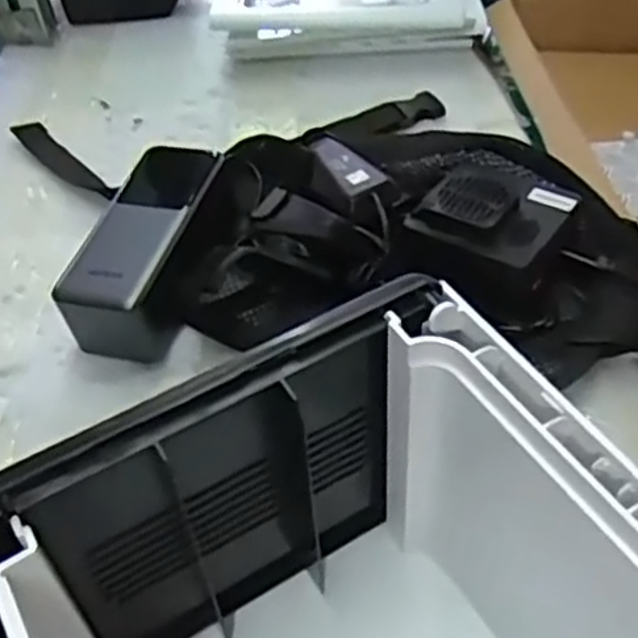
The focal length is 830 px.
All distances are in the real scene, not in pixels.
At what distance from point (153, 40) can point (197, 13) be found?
0.232ft

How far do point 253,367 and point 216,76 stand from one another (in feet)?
1.631

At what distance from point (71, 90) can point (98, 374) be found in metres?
0.329

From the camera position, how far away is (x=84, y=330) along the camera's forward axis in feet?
1.477

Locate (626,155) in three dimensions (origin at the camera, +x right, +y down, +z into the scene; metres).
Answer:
(0.282, -0.149, 0.756)

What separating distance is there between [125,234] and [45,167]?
7.06 inches

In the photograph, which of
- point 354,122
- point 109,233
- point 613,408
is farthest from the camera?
point 354,122

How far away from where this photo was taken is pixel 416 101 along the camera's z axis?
631mm

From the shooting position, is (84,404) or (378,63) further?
(378,63)

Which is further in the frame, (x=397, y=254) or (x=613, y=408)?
(x=397, y=254)

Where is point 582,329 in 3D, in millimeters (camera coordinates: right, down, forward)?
(134, 5, 426)

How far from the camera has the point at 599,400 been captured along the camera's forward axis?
42.3cm

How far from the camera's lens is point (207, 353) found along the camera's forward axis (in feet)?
1.520

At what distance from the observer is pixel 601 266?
0.460 meters

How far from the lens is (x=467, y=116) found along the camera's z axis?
63.3 centimetres

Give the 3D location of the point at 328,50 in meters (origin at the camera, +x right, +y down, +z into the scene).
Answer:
(0.008, -0.233, 0.713)

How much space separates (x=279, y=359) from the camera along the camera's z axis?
259 mm

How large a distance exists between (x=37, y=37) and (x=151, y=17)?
11.2 cm

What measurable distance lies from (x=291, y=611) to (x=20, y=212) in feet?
1.160

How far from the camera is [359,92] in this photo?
67.1 cm

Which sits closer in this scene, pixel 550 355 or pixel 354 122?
pixel 550 355

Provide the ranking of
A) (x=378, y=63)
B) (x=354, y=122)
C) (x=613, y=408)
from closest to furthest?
(x=613, y=408) < (x=354, y=122) < (x=378, y=63)

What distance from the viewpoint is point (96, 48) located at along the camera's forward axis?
0.729 meters
